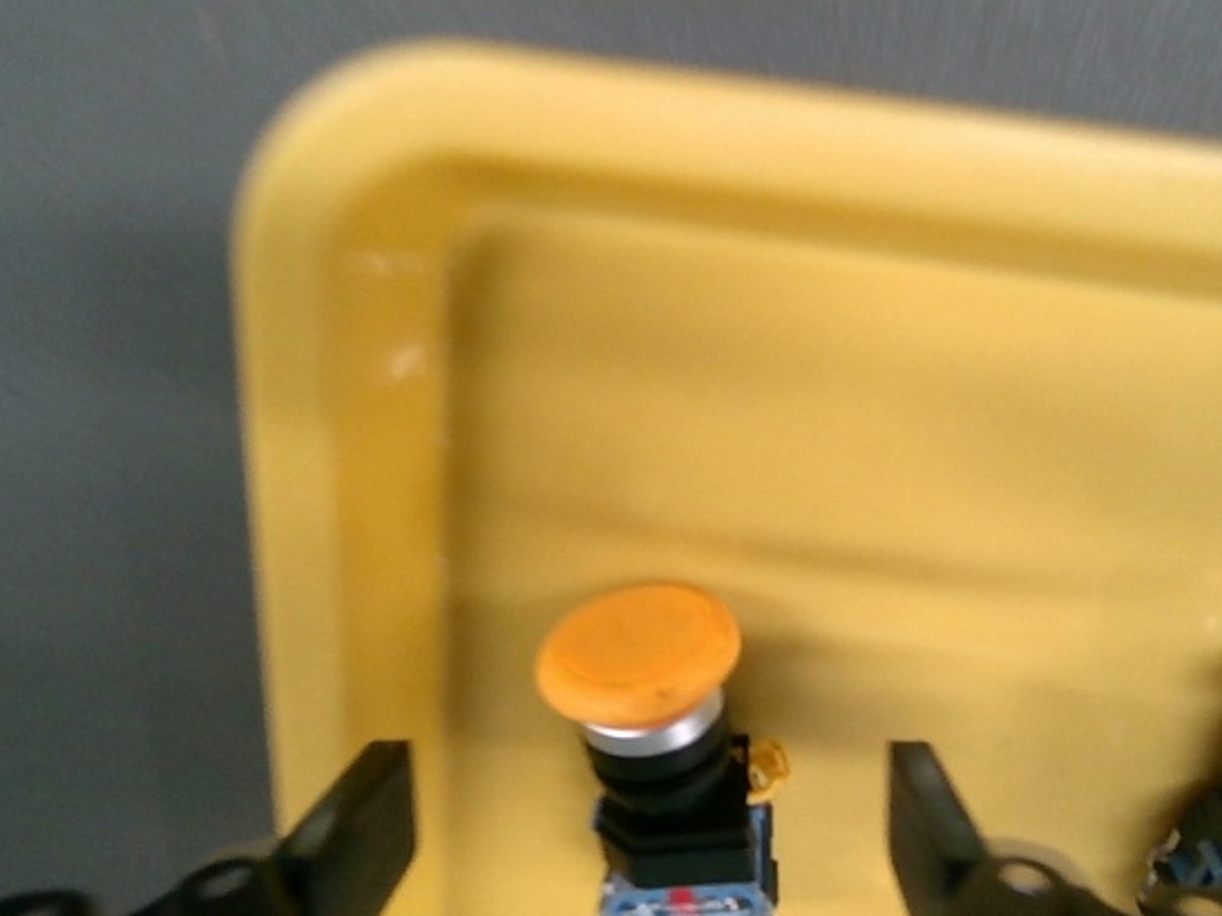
To set a cup down right next to the shallow yellow plastic tray at (1008, 412), which side of the image should it go on, right or left?
Answer:
right
With x growing to the right, is centre_x minus the shallow yellow plastic tray at (1008, 412)'s x less than zero?
Answer:
yes
